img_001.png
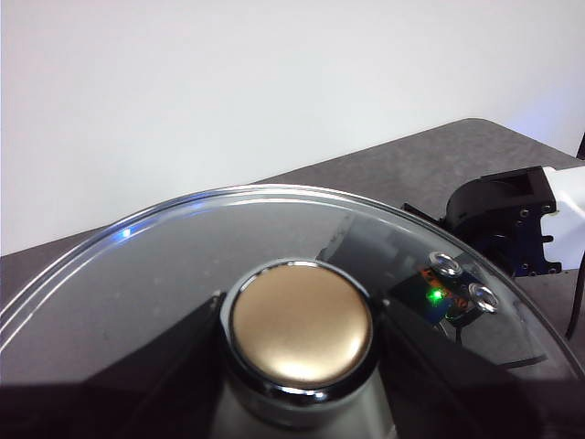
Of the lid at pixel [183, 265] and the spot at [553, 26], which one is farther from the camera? The spot at [553, 26].
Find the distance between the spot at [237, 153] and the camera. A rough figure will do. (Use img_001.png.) 89 cm.
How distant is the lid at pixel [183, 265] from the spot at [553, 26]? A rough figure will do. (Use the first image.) 133 cm.
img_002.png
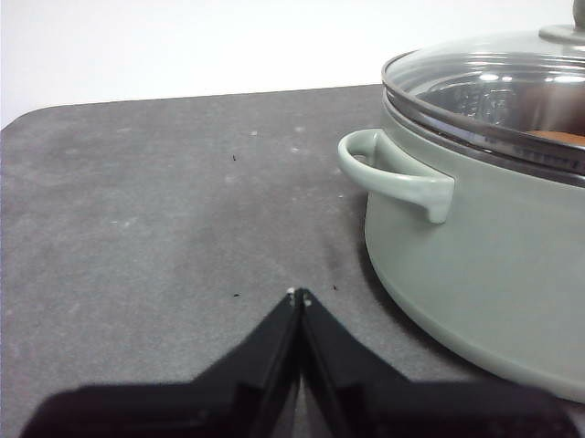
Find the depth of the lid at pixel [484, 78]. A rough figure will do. 32 cm.
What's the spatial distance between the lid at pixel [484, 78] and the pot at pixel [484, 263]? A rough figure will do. 19 cm.
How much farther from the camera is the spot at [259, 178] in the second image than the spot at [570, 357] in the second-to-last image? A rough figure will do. 30 cm.
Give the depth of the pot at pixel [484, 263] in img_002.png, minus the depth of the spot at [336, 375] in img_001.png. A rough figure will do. 10 cm.
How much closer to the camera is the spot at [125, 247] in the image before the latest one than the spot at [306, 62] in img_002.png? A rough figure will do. 55 cm.
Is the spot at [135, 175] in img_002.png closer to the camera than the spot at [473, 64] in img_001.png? Yes.
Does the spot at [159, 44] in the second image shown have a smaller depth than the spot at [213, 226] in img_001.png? No.
